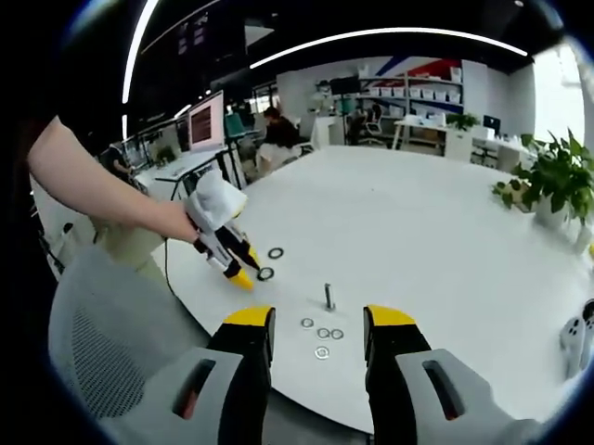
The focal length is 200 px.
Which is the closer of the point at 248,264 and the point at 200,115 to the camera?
the point at 248,264

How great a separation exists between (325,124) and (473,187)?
3.471 metres

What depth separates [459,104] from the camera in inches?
119.14

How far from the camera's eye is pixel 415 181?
0.657 meters

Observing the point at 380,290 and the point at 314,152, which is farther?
the point at 314,152

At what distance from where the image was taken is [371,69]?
4017mm

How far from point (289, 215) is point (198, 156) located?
56.5cm

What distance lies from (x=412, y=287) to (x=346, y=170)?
62.3cm

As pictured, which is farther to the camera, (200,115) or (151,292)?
(200,115)

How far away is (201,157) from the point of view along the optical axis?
2.324 ft

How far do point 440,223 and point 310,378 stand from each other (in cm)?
45.2

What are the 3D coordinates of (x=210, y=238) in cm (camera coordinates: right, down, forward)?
(-15.7, 2.7, 27.5)

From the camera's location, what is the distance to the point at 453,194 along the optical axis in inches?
21.44

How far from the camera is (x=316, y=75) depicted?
4.716m

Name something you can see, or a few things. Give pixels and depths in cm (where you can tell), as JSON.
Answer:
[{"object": "controller", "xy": [575, 337]}, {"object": "small washers", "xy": [323, 334], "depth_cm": 25.5}, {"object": "mesh chair", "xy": [103, 343]}, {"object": "large washers", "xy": [264, 274], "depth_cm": 37.2}, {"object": "stud", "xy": [329, 297], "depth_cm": 27.2}]

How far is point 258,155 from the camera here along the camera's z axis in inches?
99.00

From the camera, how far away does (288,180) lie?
31.22 inches

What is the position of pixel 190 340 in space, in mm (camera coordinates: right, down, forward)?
(-208, 207, 244)
